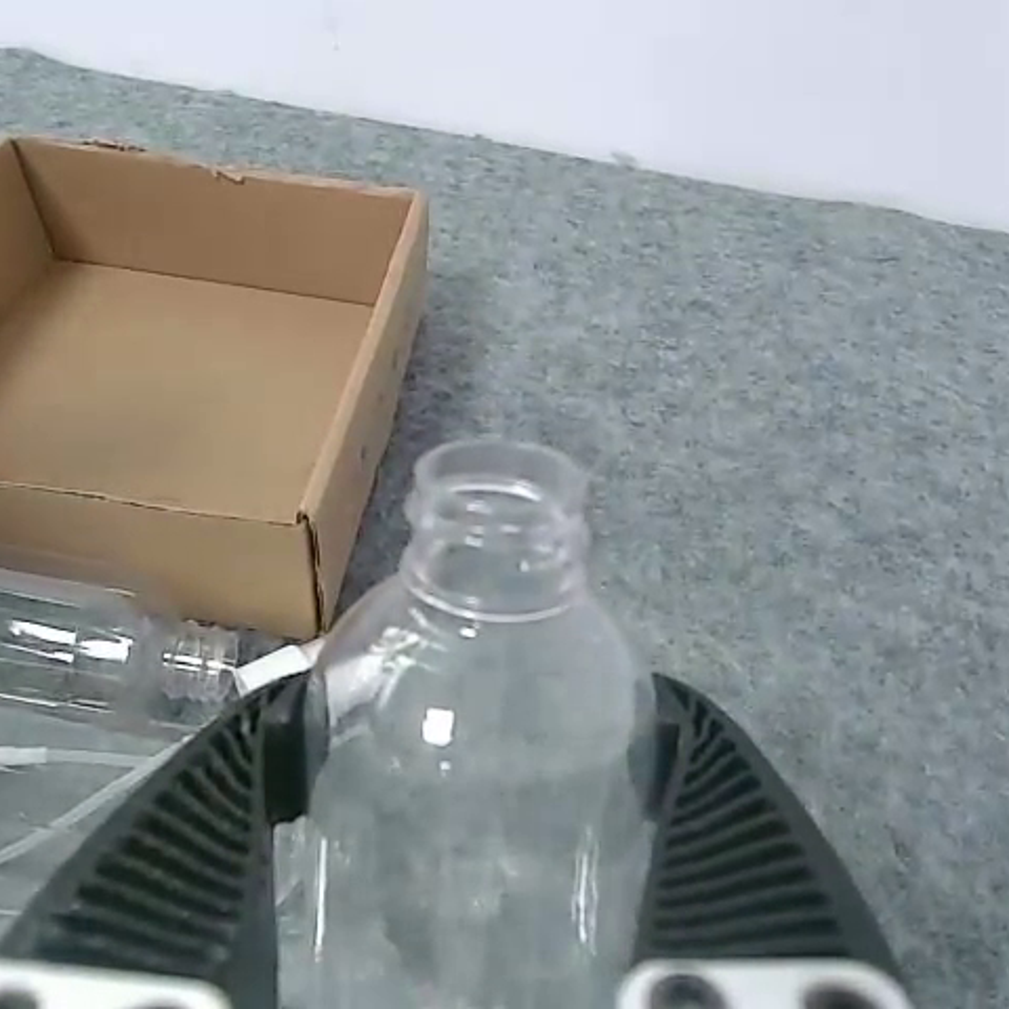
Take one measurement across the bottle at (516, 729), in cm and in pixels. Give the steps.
Real size ≈ 4.1 cm
Edges: (327, 721), (653, 735)
Size in the image = √((653 − 327)² + (735 − 721)²) = 326 px
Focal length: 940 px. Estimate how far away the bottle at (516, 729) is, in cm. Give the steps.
Depth = focal length × real size / size in the image = 940 × 4.1 / 326 = 11.8 cm
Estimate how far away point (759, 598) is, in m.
0.292
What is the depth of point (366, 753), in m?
0.117
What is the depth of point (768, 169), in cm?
44.2
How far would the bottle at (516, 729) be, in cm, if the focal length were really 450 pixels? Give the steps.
Depth = focal length × real size / size in the image = 450 × 4.1 / 326 = 5.7 cm
